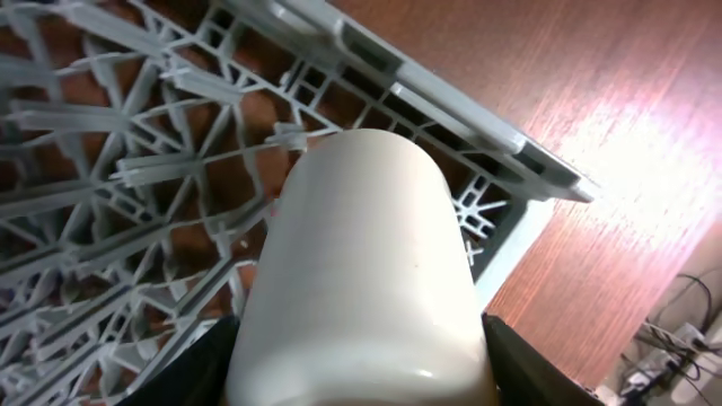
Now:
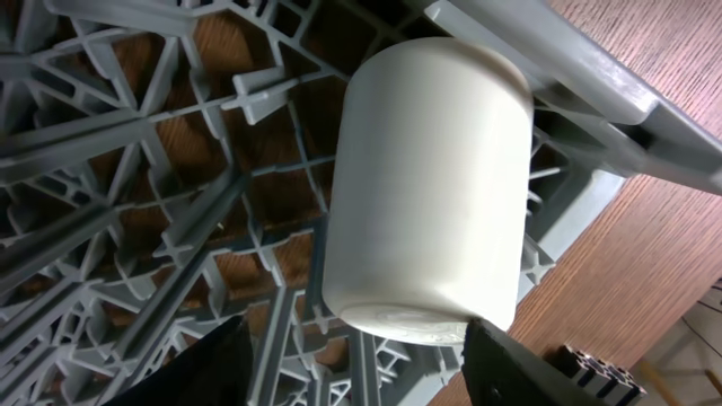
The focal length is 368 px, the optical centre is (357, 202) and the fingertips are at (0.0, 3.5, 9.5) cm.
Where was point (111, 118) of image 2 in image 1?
[176, 157]
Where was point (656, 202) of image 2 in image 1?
[590, 232]
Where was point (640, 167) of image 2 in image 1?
[551, 193]
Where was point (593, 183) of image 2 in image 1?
[529, 210]
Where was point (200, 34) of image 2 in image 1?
[245, 103]
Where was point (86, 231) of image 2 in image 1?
[145, 240]
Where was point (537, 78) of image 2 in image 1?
[465, 131]
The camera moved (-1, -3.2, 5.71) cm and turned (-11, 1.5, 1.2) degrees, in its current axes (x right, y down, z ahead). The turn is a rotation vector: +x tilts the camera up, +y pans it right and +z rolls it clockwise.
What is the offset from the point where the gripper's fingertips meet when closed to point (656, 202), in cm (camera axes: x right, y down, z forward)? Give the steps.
Match in image 1: (590, 232)
Lens distortion: small
Without the rotation = (590, 232) rotated by (11, -1.5, -1.2) degrees = (577, 156)
Disparity in x = 577 − 656 = -79 px
Pixels from centre = 577 − 357 = 220 px
Depth = (focal length × move right − pixels from centre × move ahead) ÷ disparity = (368 × (-1) − 220 × 5.71) ÷ (-79) = (-368 − 1256.2) ÷ (-79) = -1624.2 ÷ (-79) = 20.6 cm
Right of the camera ≈ 17.0 cm
Down from the camera ≈ 0.0 cm
Offset = (right, down, depth) − fingertips = (17.0, 0.0, 20.6) − (0.0, 3.5, 9.5) = (17.0, -3.5, 11.1) cm
Would closing now pinch that exact spot? no
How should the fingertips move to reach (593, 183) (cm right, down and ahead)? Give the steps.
Match in image 1: (529, 210)
Lens distortion: small
Without the rotation = (529, 210) rotated by (11, -1.5, -1.2) degrees = (519, 136)
Disparity in x = 519 − 593 = -74 px
Pixels from centre = 519 − 357 = 162 px
Depth = (focal length × move right − pixels from centre × move ahead) ÷ disparity = (368 × (-1) − 162 × 5.71) ÷ (-74) = (-368 − 925.02) ÷ (-74) = -1293.02 ÷ (-74) = 17.5 cm
Right of the camera = (x − centre x) × depth ÷ focal length = (593 − 357) × 17.5 ÷ 368 = 11.2 cm
Down from the camera = (y − centre y) × depth ÷ focal length = (183 − 202) × 17.5 ÷ 368 = -0.9 cm
Offset = (right, down, depth) − fingertips = (11.2, -0.9, 17.5) − (0.0, 3.5, 9.5) = (11.2, -4.4, 8.0) cm
Would closing now pinch that exact spot? no
